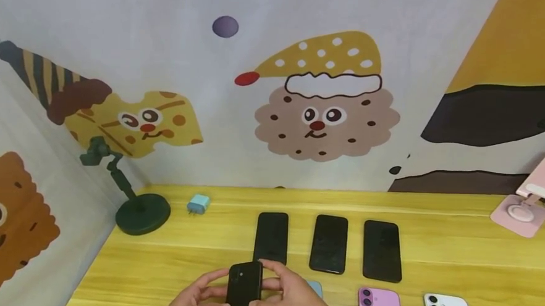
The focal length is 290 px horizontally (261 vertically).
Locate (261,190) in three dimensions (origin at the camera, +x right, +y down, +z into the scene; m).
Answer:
(-0.030, 0.111, 0.755)

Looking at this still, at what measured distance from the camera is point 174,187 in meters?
0.768

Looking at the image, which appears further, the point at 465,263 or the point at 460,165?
the point at 460,165

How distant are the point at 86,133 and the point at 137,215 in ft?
0.765

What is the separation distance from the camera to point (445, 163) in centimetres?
64.6

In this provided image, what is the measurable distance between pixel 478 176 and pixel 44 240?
897 mm

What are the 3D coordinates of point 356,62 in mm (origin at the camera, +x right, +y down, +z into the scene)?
(130, -154, 464)

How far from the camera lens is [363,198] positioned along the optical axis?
2.334 ft

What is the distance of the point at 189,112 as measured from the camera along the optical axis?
0.564 meters

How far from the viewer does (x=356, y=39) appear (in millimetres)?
439

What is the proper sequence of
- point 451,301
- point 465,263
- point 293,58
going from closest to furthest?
point 293,58 → point 451,301 → point 465,263

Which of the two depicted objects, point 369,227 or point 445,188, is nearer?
point 369,227

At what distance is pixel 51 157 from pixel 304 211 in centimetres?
52.0

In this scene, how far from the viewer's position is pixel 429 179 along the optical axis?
27.42 inches

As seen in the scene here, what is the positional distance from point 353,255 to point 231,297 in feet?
0.883

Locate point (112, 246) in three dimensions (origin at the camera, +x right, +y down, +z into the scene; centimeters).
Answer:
(-36.0, 23.2, 62.6)

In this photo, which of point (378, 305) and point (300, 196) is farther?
point (300, 196)

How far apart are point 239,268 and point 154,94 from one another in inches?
14.89

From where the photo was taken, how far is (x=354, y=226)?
25.31 inches

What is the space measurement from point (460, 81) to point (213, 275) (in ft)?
1.803

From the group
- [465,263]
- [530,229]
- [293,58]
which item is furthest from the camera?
[530,229]

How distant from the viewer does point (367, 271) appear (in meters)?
0.566

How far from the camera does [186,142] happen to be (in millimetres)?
628
